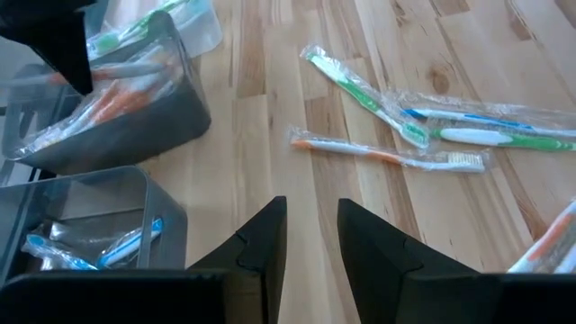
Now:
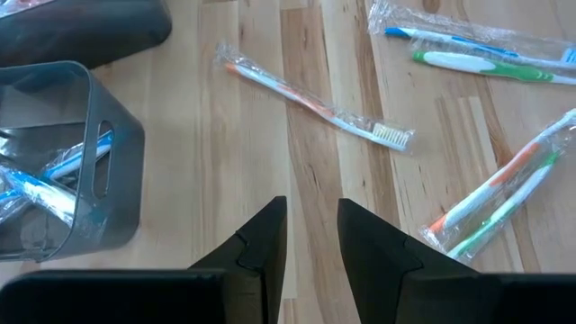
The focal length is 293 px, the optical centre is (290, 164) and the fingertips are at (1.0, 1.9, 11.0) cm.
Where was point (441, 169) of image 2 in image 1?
[473, 242]
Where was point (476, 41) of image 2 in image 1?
[489, 117]
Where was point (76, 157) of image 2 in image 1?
[127, 244]
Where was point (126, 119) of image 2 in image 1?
[173, 208]
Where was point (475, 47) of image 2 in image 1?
[489, 122]
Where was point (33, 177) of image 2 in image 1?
[91, 265]
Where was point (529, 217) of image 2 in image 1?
out of view
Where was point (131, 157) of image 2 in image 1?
[177, 241]
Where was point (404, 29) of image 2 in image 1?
[418, 110]
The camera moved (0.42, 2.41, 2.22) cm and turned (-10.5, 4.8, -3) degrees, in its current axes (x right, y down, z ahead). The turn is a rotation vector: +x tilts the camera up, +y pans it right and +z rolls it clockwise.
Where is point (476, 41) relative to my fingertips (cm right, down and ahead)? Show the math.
Same point in image 1: (489, 117)
Lens distortion: small
Corrected for the turn = (489, 117) rotated by (10.5, -4.8, 3) degrees = (466, 74)
Disparity in y = 74 − 41 = 33 px
Pixels from centre = 74 − 164 = -90 px
Depth = (focal length × move down − pixels from centre × move ahead) ÷ disparity = (293 × 2.41 − (-90) × 2.22) ÷ 33 = (706.13 − (-199.8)) ÷ 33 = 905.93 ÷ 33 = 27.5 cm
Right of the camera ≈ 17.8 cm
Down from the camera ≈ -11.7 cm
Offset = (right, down, depth) − fingertips = (17.8, -11.7, 27.5) − (1.0, 1.9, 11.0) = (16.8, -13.6, 16.5) cm
If I closed now, would that point be between the fingertips? no
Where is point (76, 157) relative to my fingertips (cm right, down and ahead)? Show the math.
Same point in image 1: (127, 244)
Lens distortion: small
Corrected for the turn = (127, 244) rotated by (10.5, -4.8, 3) degrees = (96, 182)
Disparity in y = 182 − 157 = 25 px
Pixels from centre = 182 − 164 = 18 px
Depth = (focal length × move down − pixels from centre × move ahead) ÷ disparity = (293 × 2.41 − 18 × 2.22) ÷ 25 = (706.13 − 39.96) ÷ 25 = 666.17 ÷ 25 = 26.6 cm
Right of the camera ≈ -19.7 cm
Down from the camera ≈ -0.6 cm
Offset = (right, down, depth) − fingertips = (-19.7, -0.6, 26.6) − (1.0, 1.9, 11.0) = (-20.7, -2.5, 15.6) cm
If I closed now, would that point be between the fingertips? no
